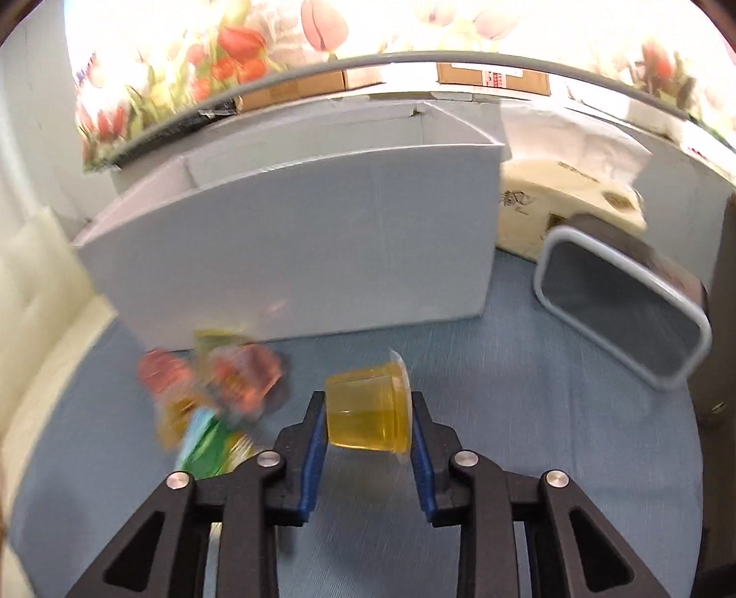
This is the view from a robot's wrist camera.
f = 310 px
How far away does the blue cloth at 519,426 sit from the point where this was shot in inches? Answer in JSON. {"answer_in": 5.6}
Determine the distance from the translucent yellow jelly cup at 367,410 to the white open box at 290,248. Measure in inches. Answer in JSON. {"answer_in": 3.8}
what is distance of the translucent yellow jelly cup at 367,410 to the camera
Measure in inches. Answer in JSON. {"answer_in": 4.4}
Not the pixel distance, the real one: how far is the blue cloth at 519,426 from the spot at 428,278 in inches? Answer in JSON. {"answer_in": 4.0}
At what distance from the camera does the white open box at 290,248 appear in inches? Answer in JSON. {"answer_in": 6.4}
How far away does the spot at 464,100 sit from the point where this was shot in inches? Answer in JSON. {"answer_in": 12.7}
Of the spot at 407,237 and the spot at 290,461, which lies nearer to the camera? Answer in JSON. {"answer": "spot at 290,461"}
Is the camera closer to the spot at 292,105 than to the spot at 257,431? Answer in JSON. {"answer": false}
